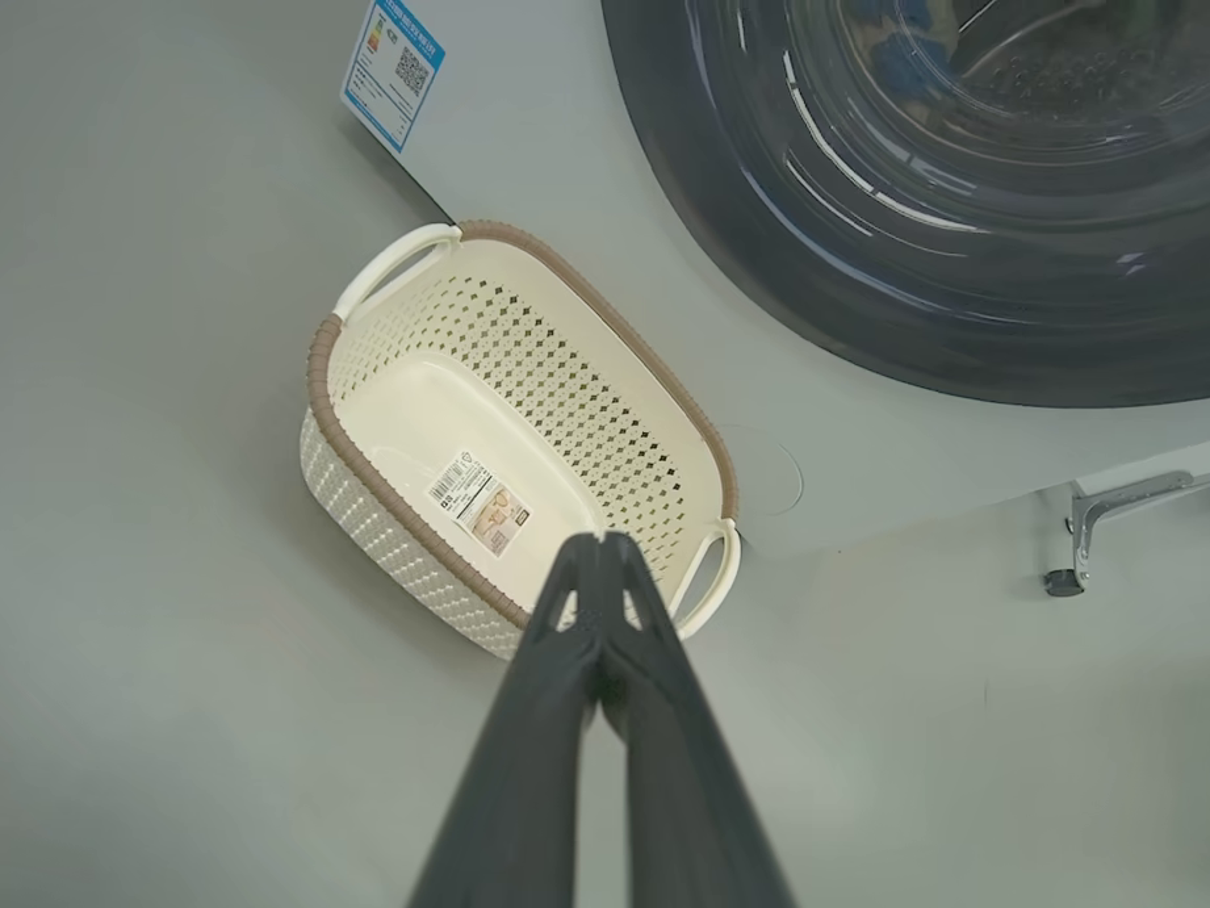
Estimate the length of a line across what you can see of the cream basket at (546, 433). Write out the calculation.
True size ≈ 24.2 cm
Endpoints: (399, 581), (641, 339)
Size in the image = √((641 - 399)² + (581 - 339)²) = 342 px
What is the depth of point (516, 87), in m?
0.455
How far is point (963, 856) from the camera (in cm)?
73.4
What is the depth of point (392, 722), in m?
0.431
